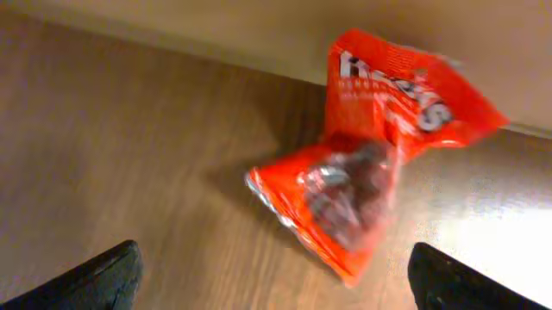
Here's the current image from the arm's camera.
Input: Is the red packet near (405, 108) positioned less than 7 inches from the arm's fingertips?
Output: Yes.
